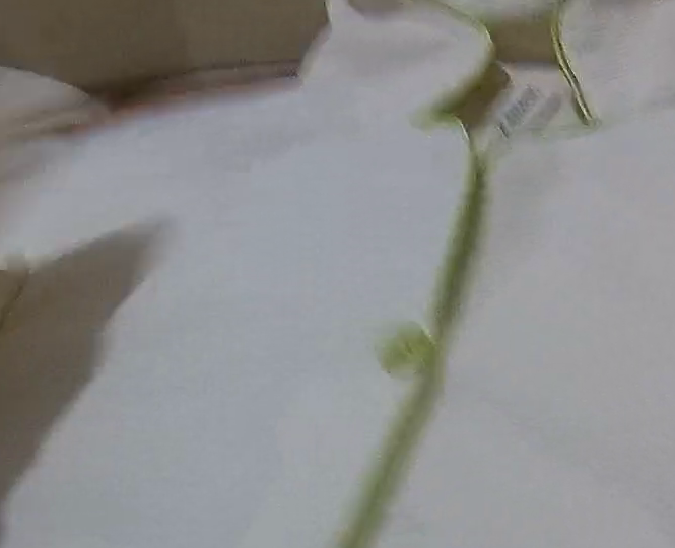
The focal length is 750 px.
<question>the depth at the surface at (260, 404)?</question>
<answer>0.217 m</answer>
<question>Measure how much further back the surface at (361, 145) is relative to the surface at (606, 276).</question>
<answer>0.093 m</answer>
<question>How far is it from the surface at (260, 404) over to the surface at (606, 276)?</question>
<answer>0.110 m</answer>
